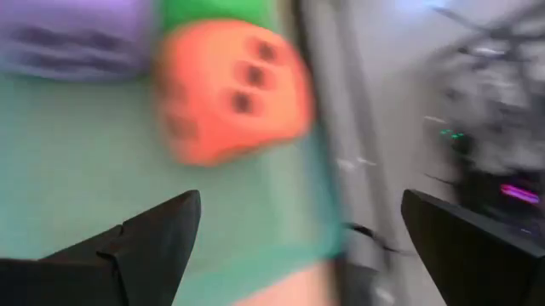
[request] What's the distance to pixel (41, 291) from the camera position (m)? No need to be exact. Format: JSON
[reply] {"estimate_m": 0.04}
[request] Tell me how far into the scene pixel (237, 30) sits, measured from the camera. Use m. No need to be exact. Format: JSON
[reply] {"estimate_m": 0.16}
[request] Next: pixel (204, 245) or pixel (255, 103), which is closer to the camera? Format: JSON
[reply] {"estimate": "pixel (255, 103)"}
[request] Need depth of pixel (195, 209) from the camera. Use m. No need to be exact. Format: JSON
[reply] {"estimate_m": 0.10}
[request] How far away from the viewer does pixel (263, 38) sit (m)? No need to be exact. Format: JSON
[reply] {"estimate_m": 0.17}
